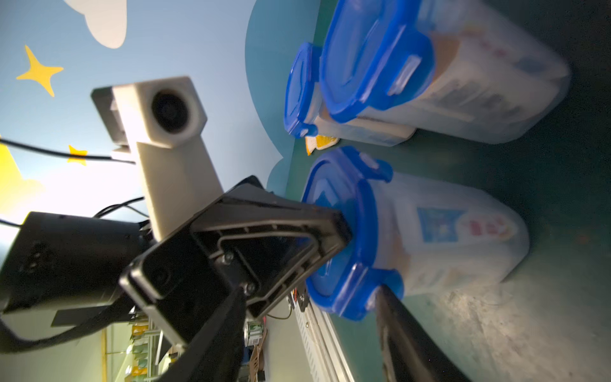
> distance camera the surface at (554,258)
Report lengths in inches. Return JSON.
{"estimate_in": 5.5}
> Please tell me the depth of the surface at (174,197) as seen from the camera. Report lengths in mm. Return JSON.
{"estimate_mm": 118}
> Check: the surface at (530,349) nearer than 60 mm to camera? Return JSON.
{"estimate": false}
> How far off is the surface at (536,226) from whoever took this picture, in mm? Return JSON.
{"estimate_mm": 148}
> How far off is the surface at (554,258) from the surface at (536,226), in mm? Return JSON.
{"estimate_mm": 20}
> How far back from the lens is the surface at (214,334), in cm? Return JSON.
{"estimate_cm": 6.8}
